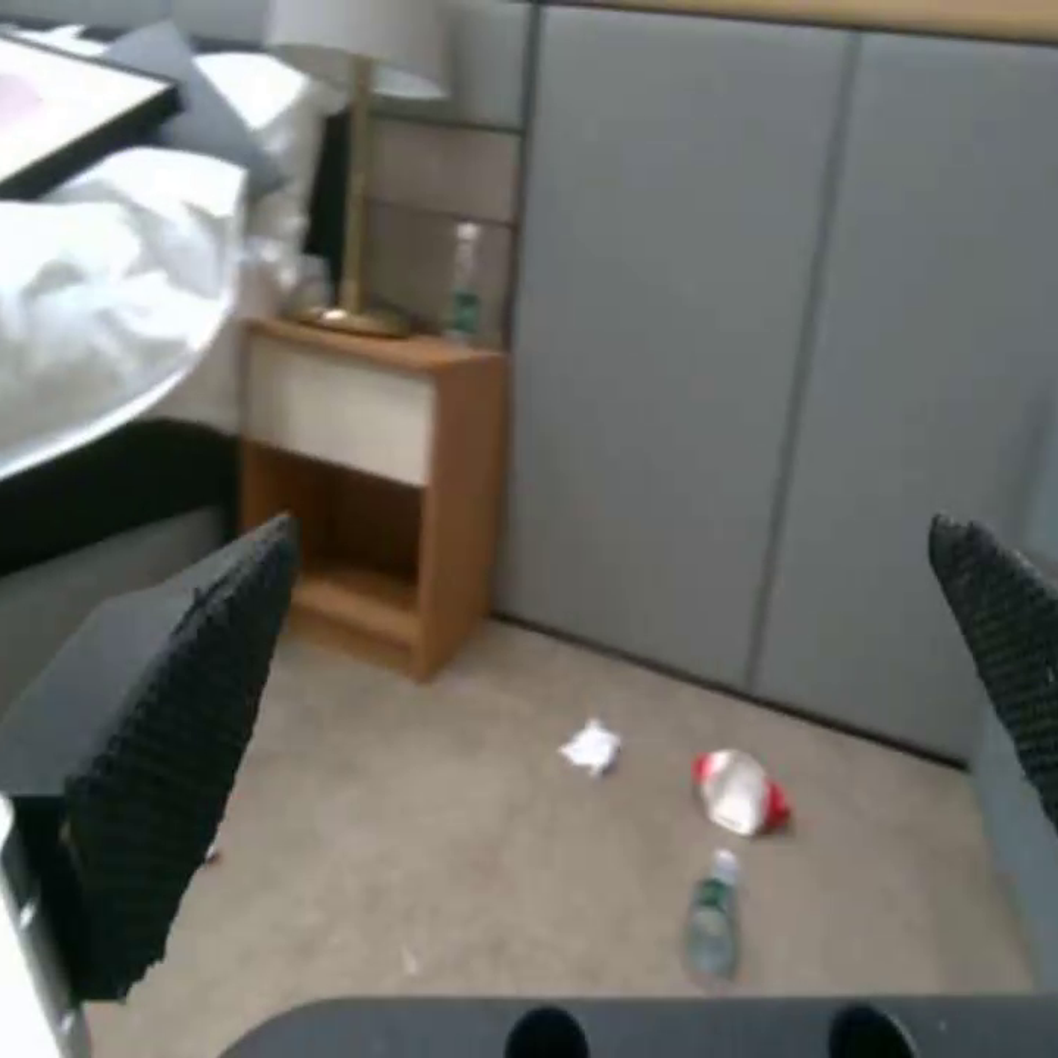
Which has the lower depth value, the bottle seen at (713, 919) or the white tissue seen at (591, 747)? bottle
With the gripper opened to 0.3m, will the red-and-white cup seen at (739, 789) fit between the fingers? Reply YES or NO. YES.
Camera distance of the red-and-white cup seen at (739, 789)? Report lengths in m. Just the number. 1.044
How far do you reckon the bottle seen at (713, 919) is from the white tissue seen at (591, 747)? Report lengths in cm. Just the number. 36.9
